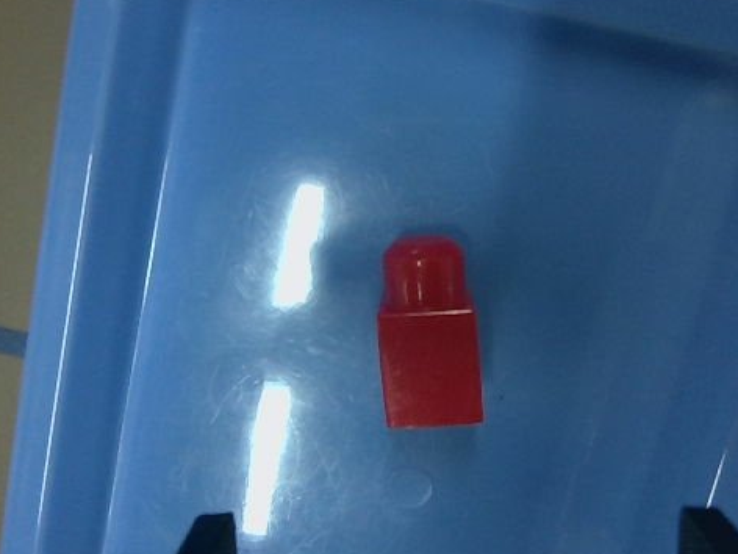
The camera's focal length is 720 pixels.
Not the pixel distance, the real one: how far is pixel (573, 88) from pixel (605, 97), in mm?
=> 10 mm
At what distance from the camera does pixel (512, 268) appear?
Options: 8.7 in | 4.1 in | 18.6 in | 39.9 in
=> 8.7 in
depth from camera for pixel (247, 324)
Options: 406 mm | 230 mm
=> 230 mm
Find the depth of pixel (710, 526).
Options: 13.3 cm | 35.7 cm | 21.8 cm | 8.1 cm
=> 13.3 cm
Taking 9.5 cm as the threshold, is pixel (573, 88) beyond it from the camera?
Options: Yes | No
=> Yes
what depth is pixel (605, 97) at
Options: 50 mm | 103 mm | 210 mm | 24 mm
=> 210 mm
